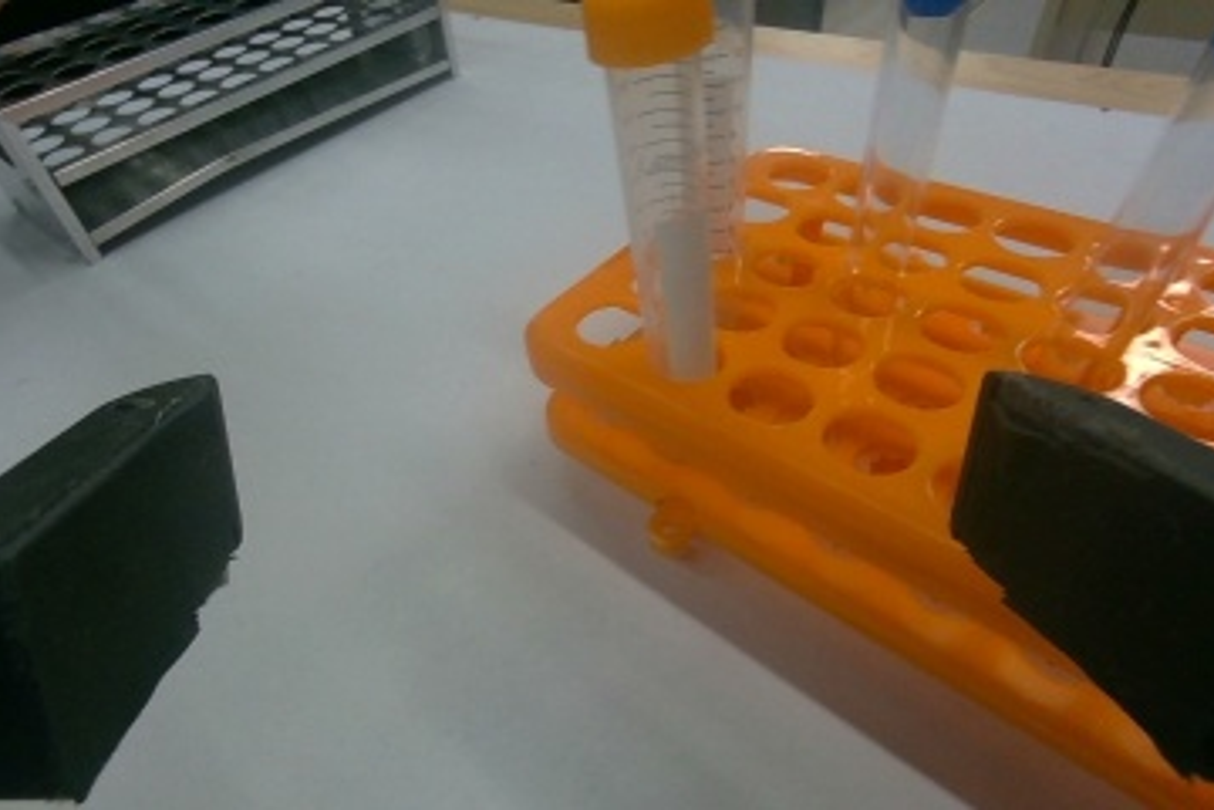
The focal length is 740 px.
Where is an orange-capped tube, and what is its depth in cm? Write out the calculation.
Pixel: (635, 42)
Opposite edges: (588, 33), (709, 33)
Size in the image = 709 − 588 = 121 px
Real size ≈ 1.9 cm
Distance from the camera = focal length × real size ÷ size in the image = 740 × 1.9 ÷ 121 = 11.6 cm
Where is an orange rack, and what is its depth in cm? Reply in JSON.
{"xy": [794, 457], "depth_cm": 14.6}
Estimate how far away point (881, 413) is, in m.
0.15
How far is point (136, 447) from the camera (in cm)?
7.0
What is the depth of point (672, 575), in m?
0.19
